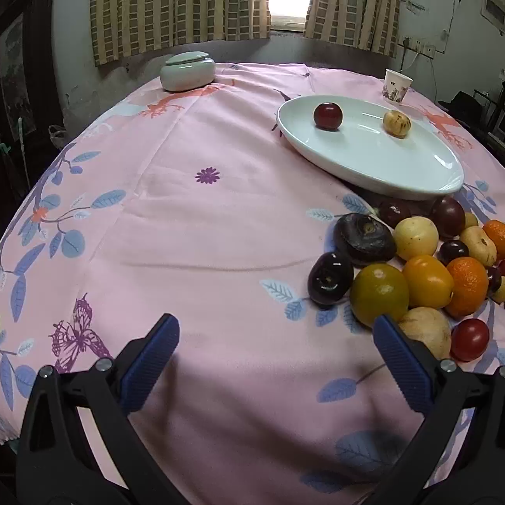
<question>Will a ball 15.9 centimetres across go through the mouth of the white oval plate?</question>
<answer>yes</answer>
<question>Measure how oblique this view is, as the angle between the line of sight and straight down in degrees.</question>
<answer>35 degrees</answer>
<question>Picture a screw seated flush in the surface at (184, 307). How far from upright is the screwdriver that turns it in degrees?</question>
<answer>0 degrees</answer>
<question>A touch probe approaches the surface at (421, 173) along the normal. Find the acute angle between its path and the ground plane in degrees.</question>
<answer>88 degrees</answer>
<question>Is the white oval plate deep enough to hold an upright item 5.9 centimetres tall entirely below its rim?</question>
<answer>no</answer>
